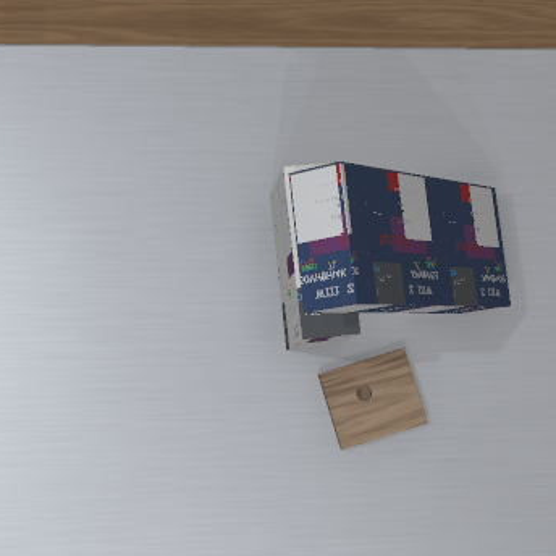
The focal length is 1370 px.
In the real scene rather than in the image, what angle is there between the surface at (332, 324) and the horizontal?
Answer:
approximately 0°
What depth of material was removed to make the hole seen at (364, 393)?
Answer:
approximately 0.8 cm
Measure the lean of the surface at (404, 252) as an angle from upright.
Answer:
approximately 41°
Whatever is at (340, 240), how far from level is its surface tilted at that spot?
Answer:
approximately 40°
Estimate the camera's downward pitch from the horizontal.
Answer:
approximately 82°
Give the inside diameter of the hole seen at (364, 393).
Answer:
approximately 1.2 cm
